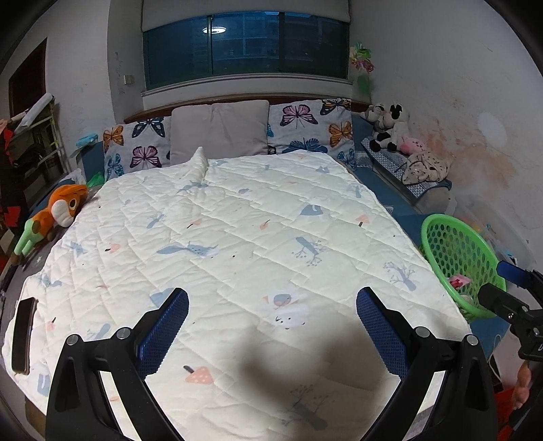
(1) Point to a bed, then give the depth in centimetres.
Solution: <272, 163>, 55.0 centimetres
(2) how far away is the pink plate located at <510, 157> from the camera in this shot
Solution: I'd need a view that shows the pink plate, and this one doesn't.
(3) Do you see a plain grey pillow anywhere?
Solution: Yes
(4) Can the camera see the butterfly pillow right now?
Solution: Yes
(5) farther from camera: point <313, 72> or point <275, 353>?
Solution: Point <313, 72> lies farther out.
